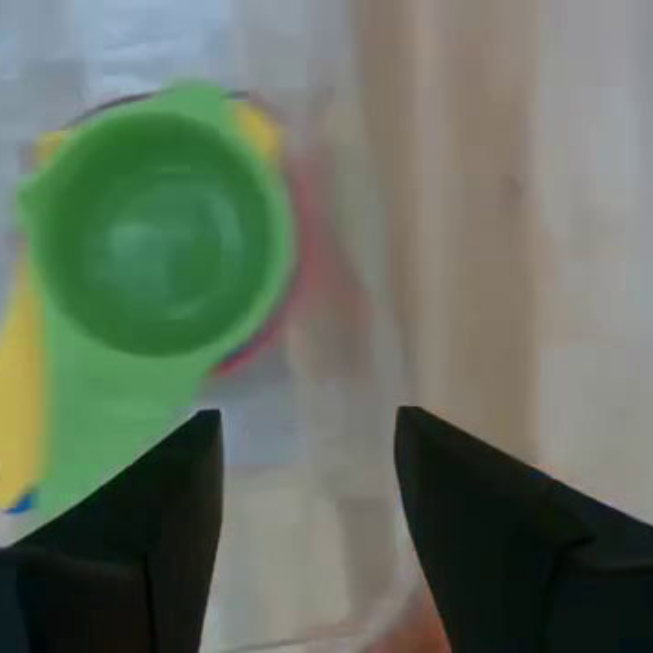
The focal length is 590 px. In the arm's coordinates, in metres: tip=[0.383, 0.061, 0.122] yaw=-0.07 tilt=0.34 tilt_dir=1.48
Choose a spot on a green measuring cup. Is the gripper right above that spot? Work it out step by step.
Green measuring cup: at (153, 207)
Spot straight below the gripper: (278, 378)
Gap right in the image: about -0.039 m
Gap up in the image: about 0.055 m
Image right, in the arm's axes = (cos(yaw), sin(yaw)) = (cos(-0.07), sin(-0.07)) = (0.998, -0.070)
Image up, in the arm's axes = (-sin(yaw), cos(yaw)) = (0.070, 0.998)
Move = gap right * image right + gap up * image up = -0.039 * (0.998, -0.070) + 0.055 * (0.070, 0.998) = (-0.035, 0.058) m
Goal = tip + move = (0.383, 0.061) + (-0.035, 0.058) = (0.348, 0.119) m
Length of the move = sqrt((-0.035)^2 + 0.058^2) = 0.068 m
Lined up (within 0.02 m)? 0.068 >= 0.02, so no
